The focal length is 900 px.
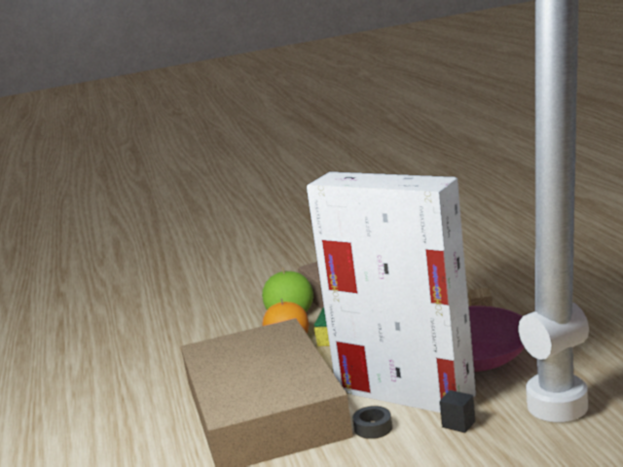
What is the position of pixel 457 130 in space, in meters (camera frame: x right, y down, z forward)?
(0.398, -0.281, 2.468)

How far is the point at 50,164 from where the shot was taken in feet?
9.07

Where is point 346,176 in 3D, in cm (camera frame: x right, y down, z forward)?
(4.4, -7.3, 114.8)

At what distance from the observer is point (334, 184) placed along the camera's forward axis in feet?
3.69

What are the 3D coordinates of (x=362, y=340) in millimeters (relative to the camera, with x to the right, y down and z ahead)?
(67, 140, 1178)

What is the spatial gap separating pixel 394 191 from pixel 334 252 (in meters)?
0.13

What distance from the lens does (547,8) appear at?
36.24 inches

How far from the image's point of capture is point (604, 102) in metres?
2.54

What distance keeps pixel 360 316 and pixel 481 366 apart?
0.18m

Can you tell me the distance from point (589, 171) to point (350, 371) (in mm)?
1005

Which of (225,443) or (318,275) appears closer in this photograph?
(225,443)

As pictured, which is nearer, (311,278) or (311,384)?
(311,384)

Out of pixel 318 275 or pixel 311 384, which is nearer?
pixel 311 384

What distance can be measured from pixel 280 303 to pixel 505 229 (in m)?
0.56

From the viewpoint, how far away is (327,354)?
1.34 m

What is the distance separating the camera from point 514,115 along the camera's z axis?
2542mm

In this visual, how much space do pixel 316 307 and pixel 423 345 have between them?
1.308ft

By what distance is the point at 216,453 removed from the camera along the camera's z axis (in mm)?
1078

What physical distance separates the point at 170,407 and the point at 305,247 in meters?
0.60

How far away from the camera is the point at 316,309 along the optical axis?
4.910ft

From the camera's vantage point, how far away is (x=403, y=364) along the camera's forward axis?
1.16 metres
